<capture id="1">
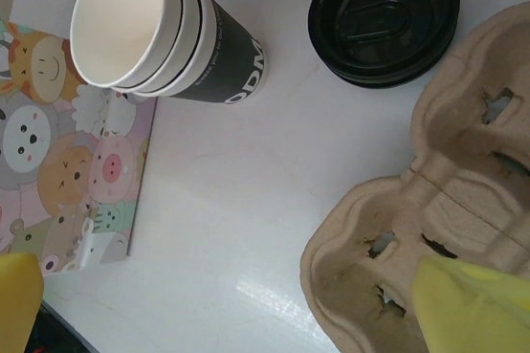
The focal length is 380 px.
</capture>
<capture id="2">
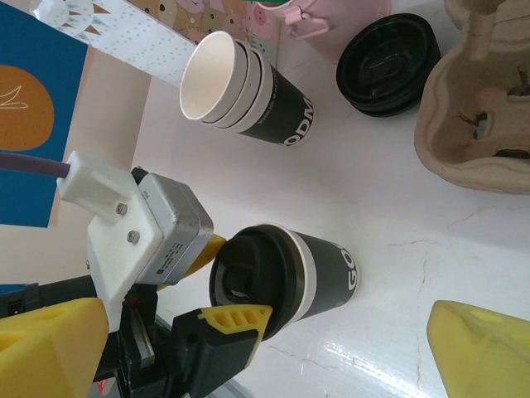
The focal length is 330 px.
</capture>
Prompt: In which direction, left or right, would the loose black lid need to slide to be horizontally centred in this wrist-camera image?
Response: left

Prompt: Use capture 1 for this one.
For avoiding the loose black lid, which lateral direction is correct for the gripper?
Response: left

